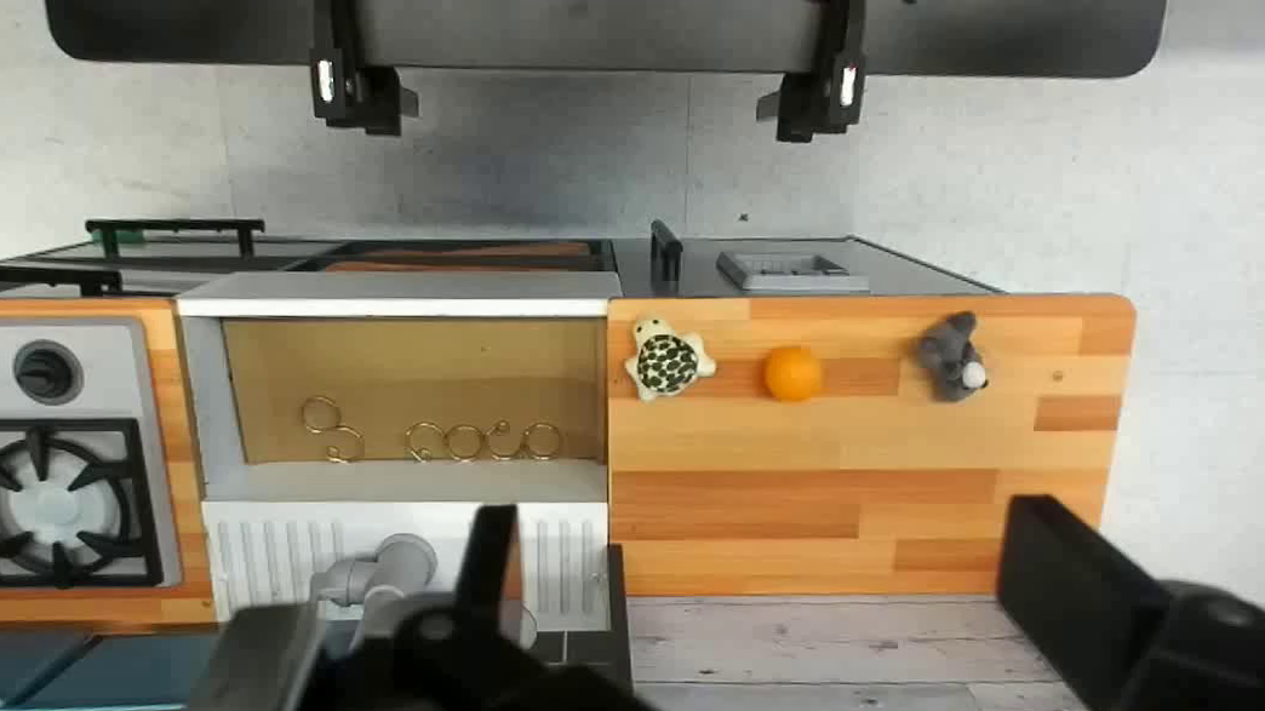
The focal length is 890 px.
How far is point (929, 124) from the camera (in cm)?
116.2
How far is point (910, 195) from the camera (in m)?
1.190
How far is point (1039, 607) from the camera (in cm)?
14.9
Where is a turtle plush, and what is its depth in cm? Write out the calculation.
Location: (673, 361)
Endpoints: (646, 318), (681, 389)
Apparent span = √((681 - 646)² + (389 - 318)²) = 79 px
Physical span ≈ 6.1 cm
Distance from the camera = focal length · physical span / apparent span = 890 · 6.1 / 79 = 68.7 cm
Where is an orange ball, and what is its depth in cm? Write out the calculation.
Location: (791, 371)
Endpoints: (763, 374), (823, 374)
Apparent span = 823 - 763 = 60 px
Physical span ≈ 4.4 cm
Distance from the camera = focal length · physical span / apparent span = 890 · 4.4 / 60 = 65.3 cm
